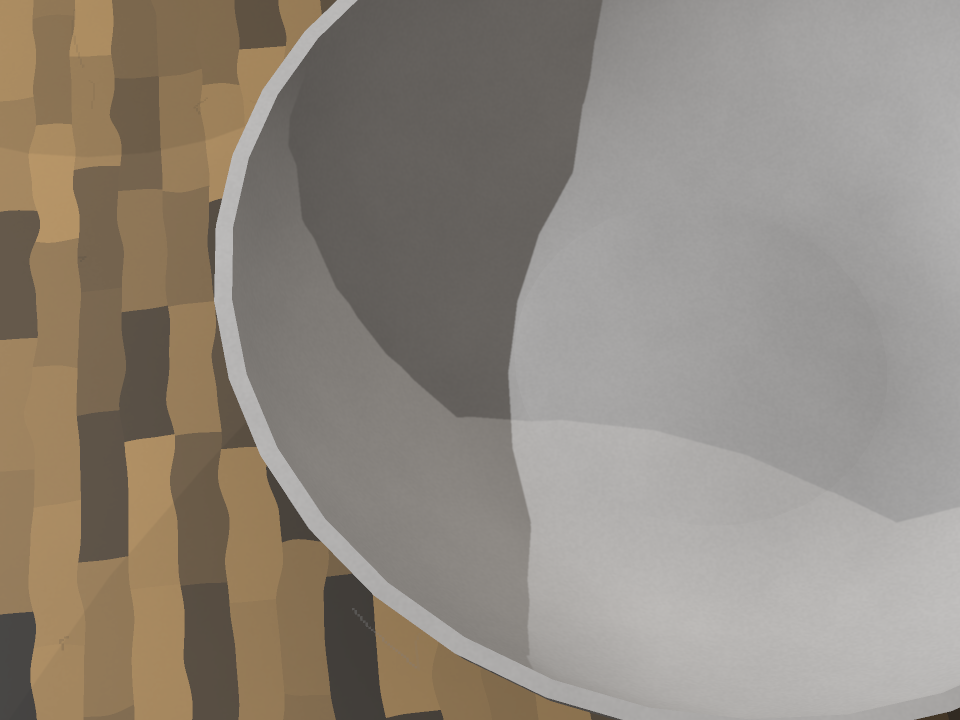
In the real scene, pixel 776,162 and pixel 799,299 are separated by 1.3 inches, point to point.
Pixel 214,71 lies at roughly 15.0 inches from the camera.
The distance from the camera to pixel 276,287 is 12.6 inches.
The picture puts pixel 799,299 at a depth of 13.8 inches.
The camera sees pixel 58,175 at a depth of 14.5 inches.
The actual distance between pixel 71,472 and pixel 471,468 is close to 2.9 inches.
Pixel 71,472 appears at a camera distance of 13.1 inches.
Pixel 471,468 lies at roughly 12.9 inches from the camera.
